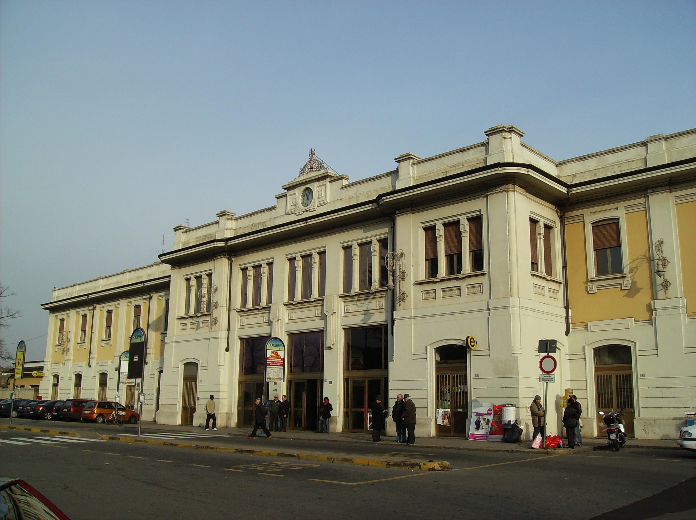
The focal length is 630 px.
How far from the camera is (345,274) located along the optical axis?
95.8ft

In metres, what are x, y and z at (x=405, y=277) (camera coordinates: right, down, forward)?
(2.36, 0.72, 26.09)

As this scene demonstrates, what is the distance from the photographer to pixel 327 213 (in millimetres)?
29375

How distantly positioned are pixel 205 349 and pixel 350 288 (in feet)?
34.4

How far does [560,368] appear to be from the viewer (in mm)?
24703

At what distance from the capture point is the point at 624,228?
24.3 m

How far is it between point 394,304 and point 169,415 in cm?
1686

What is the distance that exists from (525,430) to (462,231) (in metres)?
7.75

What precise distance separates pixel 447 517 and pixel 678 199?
1922 cm

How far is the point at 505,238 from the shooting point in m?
23.4

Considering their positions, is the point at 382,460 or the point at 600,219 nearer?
the point at 382,460

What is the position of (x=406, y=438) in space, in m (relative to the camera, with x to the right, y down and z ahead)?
(2.10, 6.46, 22.91)

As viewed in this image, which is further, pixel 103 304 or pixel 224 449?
pixel 103 304

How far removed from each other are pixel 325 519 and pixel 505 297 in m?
15.9

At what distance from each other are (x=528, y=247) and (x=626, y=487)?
13.5m

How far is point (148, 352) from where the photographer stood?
43.2m

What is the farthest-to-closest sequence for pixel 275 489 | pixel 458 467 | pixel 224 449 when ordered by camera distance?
pixel 224 449, pixel 458 467, pixel 275 489

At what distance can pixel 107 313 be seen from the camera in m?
49.2

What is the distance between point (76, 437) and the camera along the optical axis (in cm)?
2423

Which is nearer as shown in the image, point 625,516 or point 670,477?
point 625,516

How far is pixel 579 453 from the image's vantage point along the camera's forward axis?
18188mm

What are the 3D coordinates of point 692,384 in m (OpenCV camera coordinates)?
(11.88, 4.30, 21.88)

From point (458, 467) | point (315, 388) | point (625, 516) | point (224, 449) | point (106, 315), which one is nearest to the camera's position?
point (625, 516)
